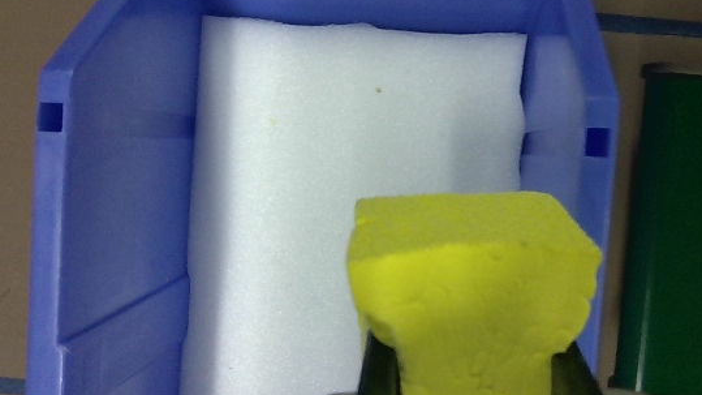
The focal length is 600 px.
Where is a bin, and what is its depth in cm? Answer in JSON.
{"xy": [117, 91], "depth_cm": 23.9}
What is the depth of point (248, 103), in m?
0.31
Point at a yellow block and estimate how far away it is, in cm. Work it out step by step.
Pixel: (476, 284)
Opposite edges: (365, 325), (582, 325)
Size in pixels = 582 − 365 = 217 px
True size ≈ 5.1 cm
Distance from the camera = focal length × true size / size in pixels = 600 × 5.1 / 217 = 14.1 cm
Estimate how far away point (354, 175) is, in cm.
31.1
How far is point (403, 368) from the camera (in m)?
0.14
